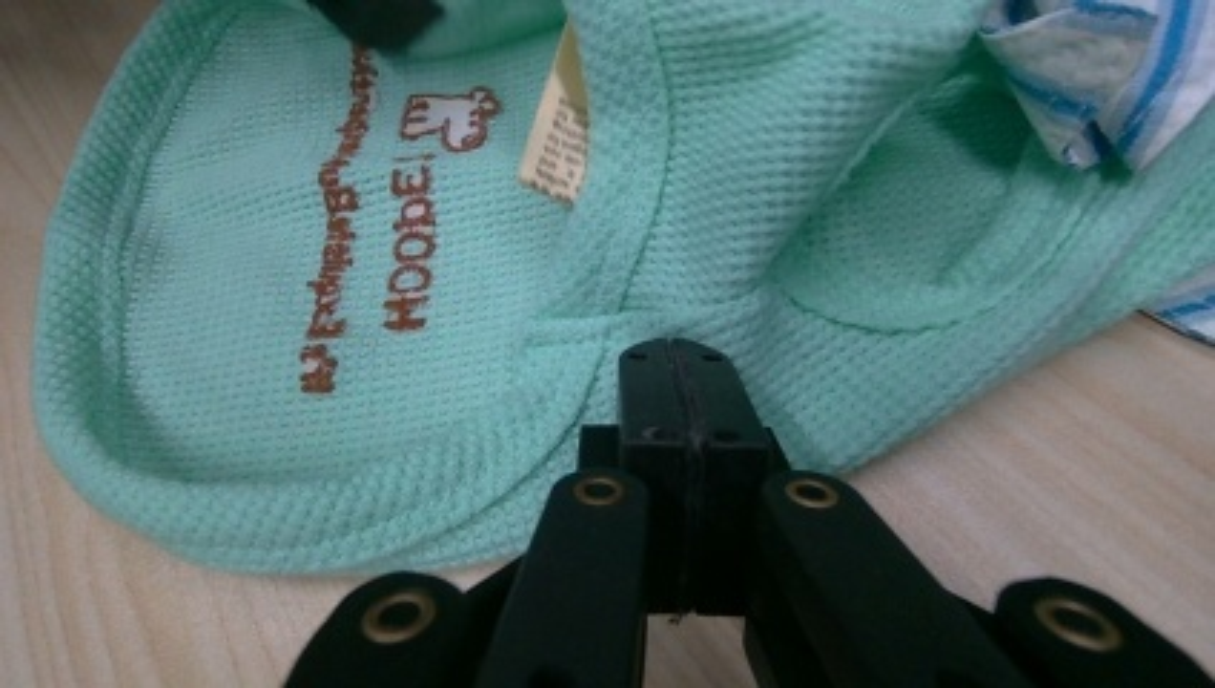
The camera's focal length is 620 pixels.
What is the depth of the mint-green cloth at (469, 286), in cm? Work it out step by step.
True size ≈ 22.7 cm
Edges: (41, 286), (1164, 286)
Size in pixels = 1164 − 41 = 1123 px
Depth = focal length × true size / size in pixels = 620 × 22.7 / 1123 = 12.5 cm
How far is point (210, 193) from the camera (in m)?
0.15
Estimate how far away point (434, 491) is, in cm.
9.6
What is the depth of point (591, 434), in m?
0.09
